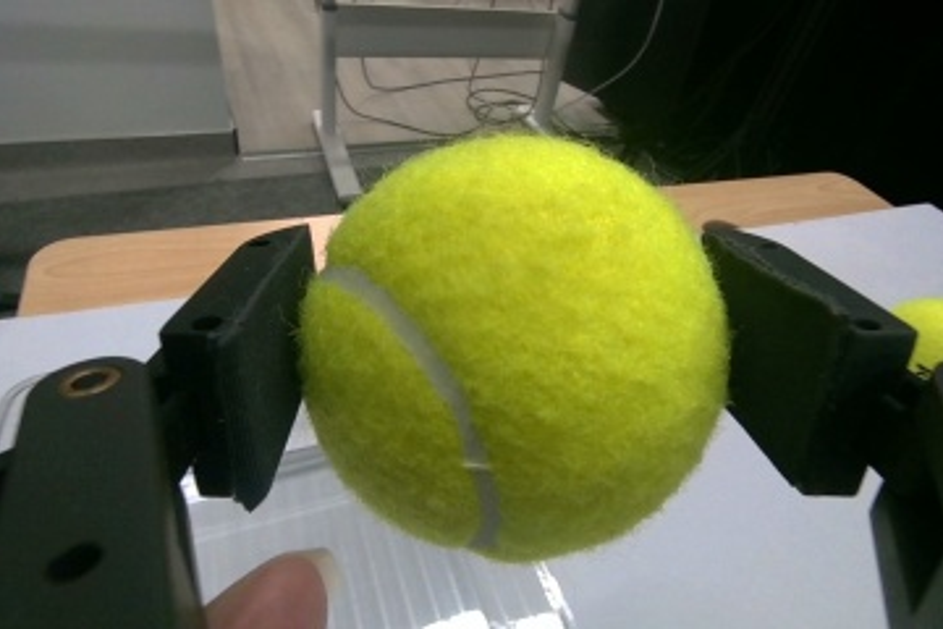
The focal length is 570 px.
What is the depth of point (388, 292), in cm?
8.2
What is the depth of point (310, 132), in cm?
186.6
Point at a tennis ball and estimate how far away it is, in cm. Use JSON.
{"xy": [512, 321], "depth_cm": 7.6}
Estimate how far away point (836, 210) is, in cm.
59.7
